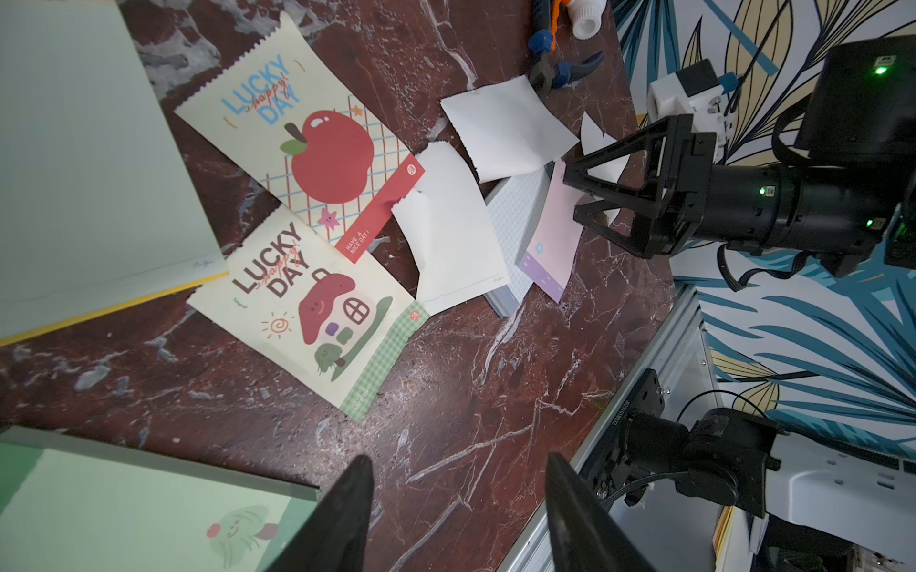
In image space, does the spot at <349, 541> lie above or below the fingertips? below
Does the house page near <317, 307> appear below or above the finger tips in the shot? above
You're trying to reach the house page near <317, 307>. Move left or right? left
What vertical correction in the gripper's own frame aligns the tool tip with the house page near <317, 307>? down by 0.022 meters
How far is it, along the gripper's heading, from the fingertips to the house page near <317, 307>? about 0.124 meters
